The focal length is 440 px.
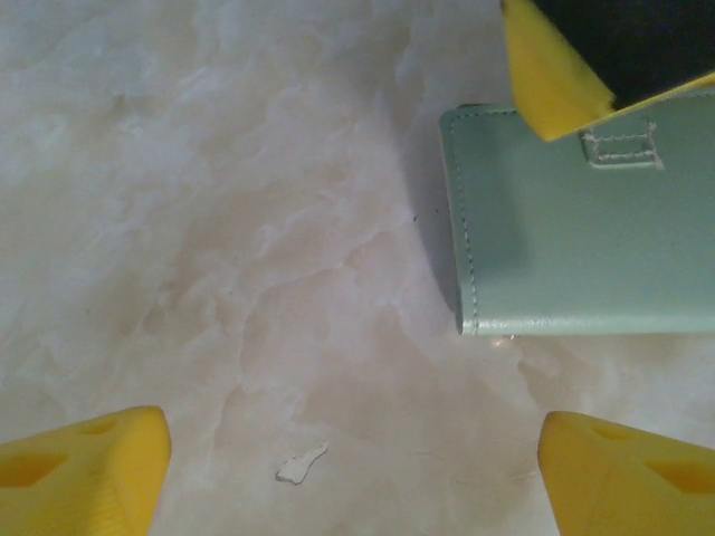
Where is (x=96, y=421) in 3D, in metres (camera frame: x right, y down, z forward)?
(-0.049, 0.029, 0.083)

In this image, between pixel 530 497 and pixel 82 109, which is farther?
pixel 82 109

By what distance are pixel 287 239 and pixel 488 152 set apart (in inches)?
2.82

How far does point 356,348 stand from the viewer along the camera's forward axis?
0.139m

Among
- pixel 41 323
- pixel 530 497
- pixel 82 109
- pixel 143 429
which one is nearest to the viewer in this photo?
pixel 143 429

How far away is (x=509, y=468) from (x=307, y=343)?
7.0cm

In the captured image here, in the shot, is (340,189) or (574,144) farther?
(340,189)

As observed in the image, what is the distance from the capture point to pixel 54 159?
16.9cm

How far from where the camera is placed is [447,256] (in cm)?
14.8

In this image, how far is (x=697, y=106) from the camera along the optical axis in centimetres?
13.6

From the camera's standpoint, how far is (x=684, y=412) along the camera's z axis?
0.128 metres

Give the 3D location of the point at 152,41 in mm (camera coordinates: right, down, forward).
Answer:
(-85, -98, 186)

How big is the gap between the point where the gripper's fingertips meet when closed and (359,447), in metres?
0.040

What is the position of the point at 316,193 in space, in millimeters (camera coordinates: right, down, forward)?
(-12, -28, 158)

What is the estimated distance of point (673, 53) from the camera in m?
0.070

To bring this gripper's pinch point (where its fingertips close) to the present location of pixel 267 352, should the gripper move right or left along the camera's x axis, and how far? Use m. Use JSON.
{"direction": "left", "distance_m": 0.027}

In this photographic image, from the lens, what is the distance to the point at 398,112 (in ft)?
0.549

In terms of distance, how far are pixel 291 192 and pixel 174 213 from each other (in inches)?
1.69

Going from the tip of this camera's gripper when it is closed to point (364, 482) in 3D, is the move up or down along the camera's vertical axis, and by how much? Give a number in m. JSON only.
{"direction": "down", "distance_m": 0.027}

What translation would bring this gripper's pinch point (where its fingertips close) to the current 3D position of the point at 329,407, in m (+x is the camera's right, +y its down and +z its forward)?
(-0.007, 0.007, 0.040)

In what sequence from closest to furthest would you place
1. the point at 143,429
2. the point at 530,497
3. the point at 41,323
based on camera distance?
the point at 143,429 < the point at 530,497 < the point at 41,323

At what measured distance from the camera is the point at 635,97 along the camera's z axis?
0.076 metres

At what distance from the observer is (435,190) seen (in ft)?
0.511

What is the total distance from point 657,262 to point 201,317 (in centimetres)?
13.8

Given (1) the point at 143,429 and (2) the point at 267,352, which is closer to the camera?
(1) the point at 143,429

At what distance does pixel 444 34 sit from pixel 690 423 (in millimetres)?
163

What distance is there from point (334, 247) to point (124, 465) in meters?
0.092
